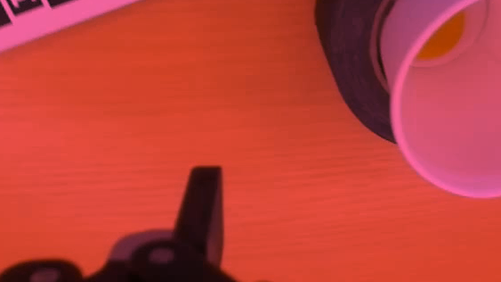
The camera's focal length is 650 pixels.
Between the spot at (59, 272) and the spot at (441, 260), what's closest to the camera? Closer: the spot at (59, 272)
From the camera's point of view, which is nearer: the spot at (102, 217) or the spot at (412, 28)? Should be the spot at (412, 28).
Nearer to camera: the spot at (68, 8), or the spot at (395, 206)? The spot at (68, 8), it seems.
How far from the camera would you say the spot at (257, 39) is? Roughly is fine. Its depth is about 341 mm.
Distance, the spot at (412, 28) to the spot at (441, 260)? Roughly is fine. 215 mm
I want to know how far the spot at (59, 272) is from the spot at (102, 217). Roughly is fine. Roughly 289 mm.
